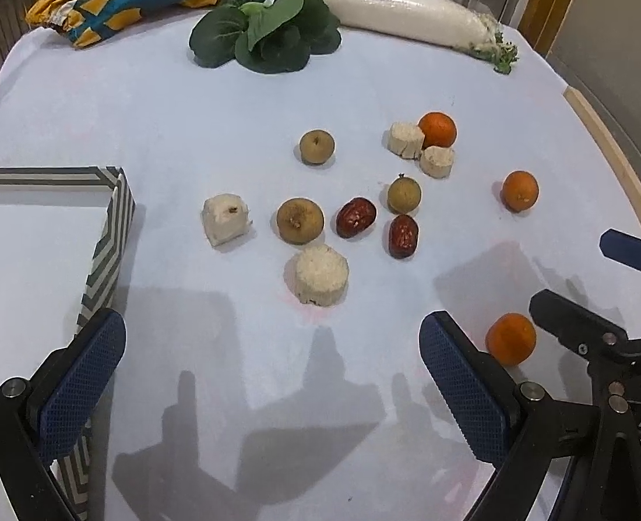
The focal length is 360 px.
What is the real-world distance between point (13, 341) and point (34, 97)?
0.849 feet

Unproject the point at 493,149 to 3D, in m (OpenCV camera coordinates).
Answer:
(0.172, -0.101, 0.310)

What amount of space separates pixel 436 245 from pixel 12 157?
0.342 metres

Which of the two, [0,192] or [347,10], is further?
[347,10]

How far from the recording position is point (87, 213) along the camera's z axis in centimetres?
19.8

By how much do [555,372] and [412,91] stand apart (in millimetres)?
289

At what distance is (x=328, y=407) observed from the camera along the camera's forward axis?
0.574 feet

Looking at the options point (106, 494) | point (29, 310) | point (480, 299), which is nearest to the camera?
point (106, 494)

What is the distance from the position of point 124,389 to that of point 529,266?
281 mm

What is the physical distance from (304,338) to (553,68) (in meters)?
0.836

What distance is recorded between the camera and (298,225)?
201 millimetres

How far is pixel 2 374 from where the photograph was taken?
0.136m

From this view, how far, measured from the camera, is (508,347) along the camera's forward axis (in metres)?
0.187

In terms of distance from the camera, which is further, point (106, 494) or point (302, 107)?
point (302, 107)

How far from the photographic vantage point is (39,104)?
243 millimetres

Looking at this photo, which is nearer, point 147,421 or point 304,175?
point 147,421

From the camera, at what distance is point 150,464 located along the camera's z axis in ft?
0.462

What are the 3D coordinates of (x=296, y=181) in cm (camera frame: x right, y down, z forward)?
(-1.6, -5.4, 24.3)

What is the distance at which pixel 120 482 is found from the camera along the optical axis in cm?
13.2

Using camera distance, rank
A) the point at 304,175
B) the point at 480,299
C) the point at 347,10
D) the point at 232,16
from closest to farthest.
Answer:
the point at 480,299
the point at 304,175
the point at 232,16
the point at 347,10

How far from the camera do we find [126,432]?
0.145 metres

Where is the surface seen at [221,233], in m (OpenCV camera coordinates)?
(-0.055, -0.015, 0.194)

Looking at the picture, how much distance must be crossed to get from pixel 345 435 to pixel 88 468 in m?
0.131
